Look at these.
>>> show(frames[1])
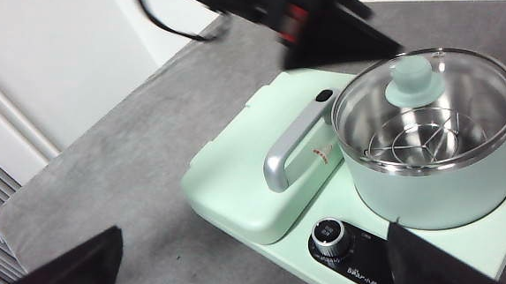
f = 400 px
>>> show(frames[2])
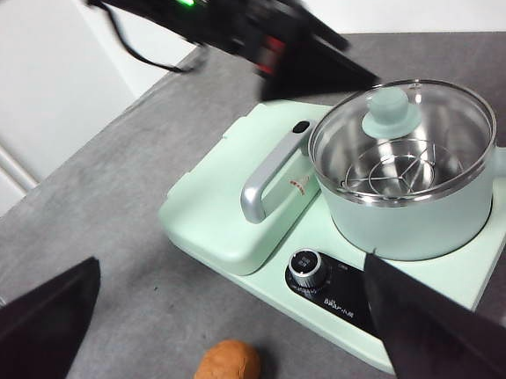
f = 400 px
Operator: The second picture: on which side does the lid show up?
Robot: Right
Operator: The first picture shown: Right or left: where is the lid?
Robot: Right
